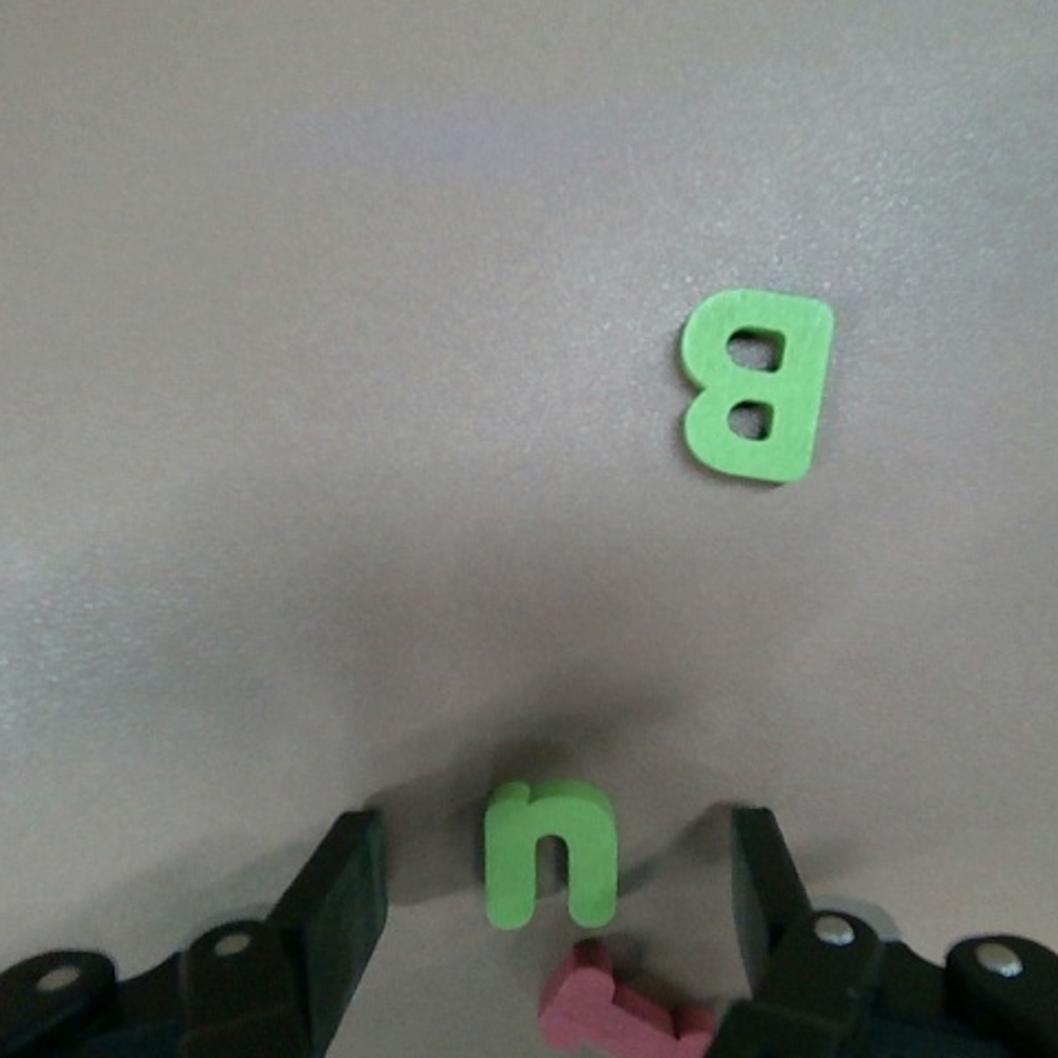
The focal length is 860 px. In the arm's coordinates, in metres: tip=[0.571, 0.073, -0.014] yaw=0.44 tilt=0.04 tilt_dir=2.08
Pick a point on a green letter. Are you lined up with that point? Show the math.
Green letter: at (796, 325)
Spot straight below the gripper: (556, 843)
Error right in the picture ≈ 0.042 m
Error up in the picture ≈ 0.095 m
Picture right, in the arm's axes = (cos(yaw), sin(yaw)) = (cos(0.44), sin(0.44)) = (0.905, 0.426)
Picture up, in the arm's axes = (-sin(yaw), cos(yaw)) = (-0.426, 0.905)
Move = error right × picture right + error up × picture up = 0.042 × (0.905, 0.426) + 0.095 × (-0.426, 0.905) = (-0.002, 0.104) m
Target = tip + move = (0.571, 0.073) + (-0.002, 0.104) = (0.569, 0.177) m
Distance to move = √((-0.002)² + 0.104²) = 0.104 m
Lined up (within 0.02 m)? 0.104 ≥ 0.02, so no
